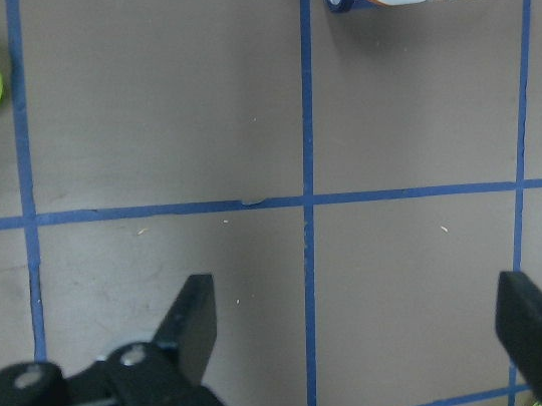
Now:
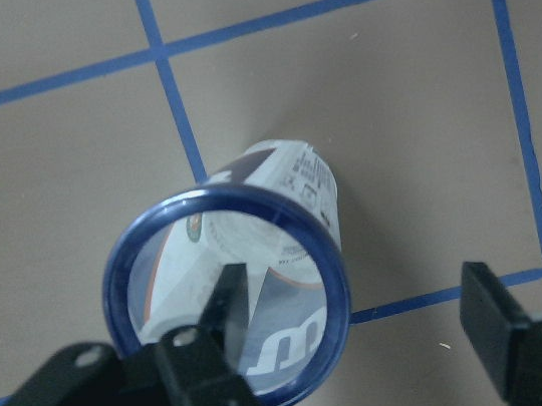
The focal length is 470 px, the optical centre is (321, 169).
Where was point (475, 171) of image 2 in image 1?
[490, 100]
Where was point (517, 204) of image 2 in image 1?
[510, 131]
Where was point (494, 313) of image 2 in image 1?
on the gripper
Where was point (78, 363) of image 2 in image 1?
on the gripper
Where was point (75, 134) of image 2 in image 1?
out of view
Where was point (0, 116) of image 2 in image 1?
out of view
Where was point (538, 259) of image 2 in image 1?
[514, 174]
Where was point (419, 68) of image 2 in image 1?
[473, 17]
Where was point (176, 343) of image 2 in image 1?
on the gripper
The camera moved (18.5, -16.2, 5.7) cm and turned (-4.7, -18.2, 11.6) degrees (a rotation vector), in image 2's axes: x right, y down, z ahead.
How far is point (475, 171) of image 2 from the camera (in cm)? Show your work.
Same point in image 1: (490, 100)
Lens distortion: small
With the camera's turn undone = (490, 100) rotated by (4.7, 18.2, -11.6) degrees = (666, -14)
Parallax in x = 666 - 475 = 191 px
Pixels from centre = 666 - 321 = 345 px
Depth = (focal length * move right - pixels from centre * move ahead) / parallax = (470 * 18.5 - 345 * 5.7) / 191 = (8695 - 1966.5) / 191 = 6728.5 / 191 = 35.2 cm
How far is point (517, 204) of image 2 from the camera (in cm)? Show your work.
Same point in image 1: (510, 131)
Lens distortion: small
With the camera's turn undone = (510, 131) rotated by (4.7, 18.2, -11.6) degrees = (701, 16)
Parallax in y = 16 - 204 = -188 px
Pixels from centre = 16 - 169 = -153 px
Depth = (focal length * move down - pixels from centre * move ahead) / parallax = (470 * (-16.2) - (-153) * 5.7) / (-188) = (-7614 - (-872.1)) / (-188) = -6741.9 / (-188) = 35.9 cm
